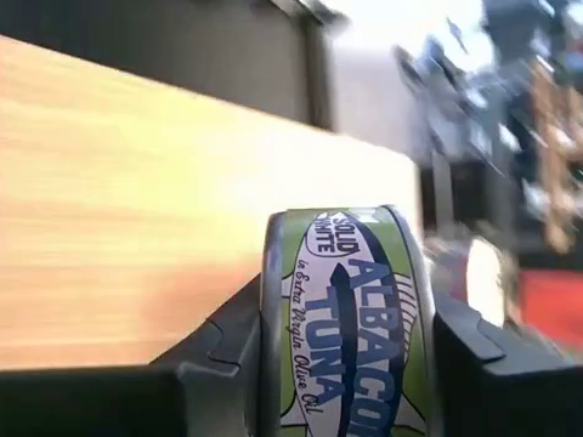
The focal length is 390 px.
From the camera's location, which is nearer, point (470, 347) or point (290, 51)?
point (470, 347)

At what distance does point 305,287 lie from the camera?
78 millimetres

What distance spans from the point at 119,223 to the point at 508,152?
3.240 metres

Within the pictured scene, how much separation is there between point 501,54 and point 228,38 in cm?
347.7

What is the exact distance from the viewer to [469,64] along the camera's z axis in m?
3.291

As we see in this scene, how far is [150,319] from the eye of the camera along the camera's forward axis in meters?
0.188

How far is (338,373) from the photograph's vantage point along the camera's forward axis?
0.070m

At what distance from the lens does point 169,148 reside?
0.203 metres

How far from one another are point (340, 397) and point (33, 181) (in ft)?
0.478

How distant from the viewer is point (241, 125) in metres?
0.243

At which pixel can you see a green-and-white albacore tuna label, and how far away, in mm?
(349, 322), 74 mm

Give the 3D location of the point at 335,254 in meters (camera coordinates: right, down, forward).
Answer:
(0.009, 0.008, 0.082)

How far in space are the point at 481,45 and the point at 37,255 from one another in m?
3.832

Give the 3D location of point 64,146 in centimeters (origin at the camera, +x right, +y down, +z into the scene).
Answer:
(-9.4, -3.0, 16.4)

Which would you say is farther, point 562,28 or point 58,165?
point 562,28

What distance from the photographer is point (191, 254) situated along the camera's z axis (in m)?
0.208

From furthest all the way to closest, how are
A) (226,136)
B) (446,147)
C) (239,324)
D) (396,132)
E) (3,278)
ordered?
(446,147), (396,132), (226,136), (3,278), (239,324)

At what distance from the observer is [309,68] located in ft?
1.837
